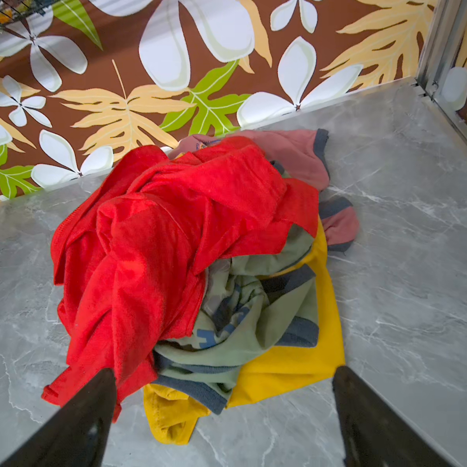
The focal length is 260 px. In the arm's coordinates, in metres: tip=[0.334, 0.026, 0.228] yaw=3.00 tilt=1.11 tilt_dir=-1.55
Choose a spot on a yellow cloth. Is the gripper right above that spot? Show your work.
Yellow cloth: at (288, 368)
Where the gripper would land: (286, 412)
Gap right in the image ≈ 0.010 m
Gap up in the image ≈ 0.033 m
Image right, in the arm's axes = (cos(yaw), sin(yaw)) = (cos(3.00), sin(3.00)) = (-0.990, 0.141)
Image up, in the arm's axes = (-sin(yaw), cos(yaw)) = (-0.141, -0.990)
Move = gap right × image right + gap up × image up = 0.010 × (-0.990, 0.141) + 0.033 × (-0.141, -0.990) = (-0.015, -0.031) m
New position = tip + move = (0.334, 0.026) + (-0.015, -0.031) = (0.319, -0.005) m
Length of the move = √((-0.015)² + (-0.031)²) = 0.034 m
Lined up (within 0.02 m)? 0.034 ≥ 0.02, so no
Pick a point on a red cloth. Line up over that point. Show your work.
Red cloth: at (205, 206)
Where the gripper would land: (286, 412)
Gap right in the image ≈ -0.034 m
Gap up in the image ≈ 0.140 m
Image right, in the arm's axes = (cos(yaw), sin(yaw)) = (cos(3.00), sin(3.00)) = (-0.990, 0.141)
Image up, in the arm's axes = (-sin(yaw), cos(yaw)) = (-0.141, -0.990)
Move = gap right × image right + gap up × image up = -0.034 × (-0.990, 0.141) + 0.140 × (-0.141, -0.990) = (0.014, -0.143) m
New position = tip + move = (0.334, 0.026) + (0.014, -0.143) = (0.348, -0.117) m
Length of the move = √(0.014² + (-0.143)²) = 0.144 m
Lined up already (within 0.02 m)? 0.144 ≥ 0.02, so no
